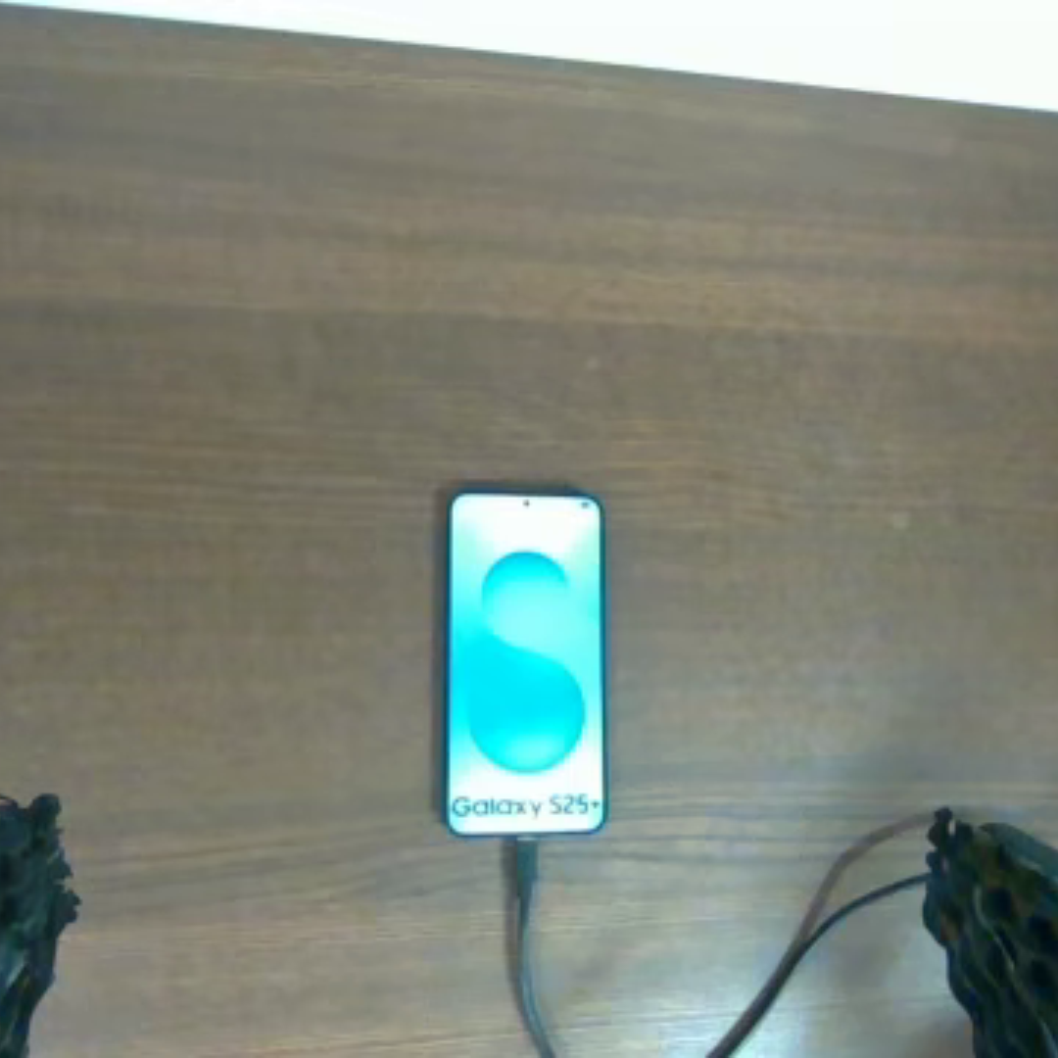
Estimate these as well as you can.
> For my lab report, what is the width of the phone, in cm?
7.6
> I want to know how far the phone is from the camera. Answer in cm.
45.2
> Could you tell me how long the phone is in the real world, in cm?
15.8
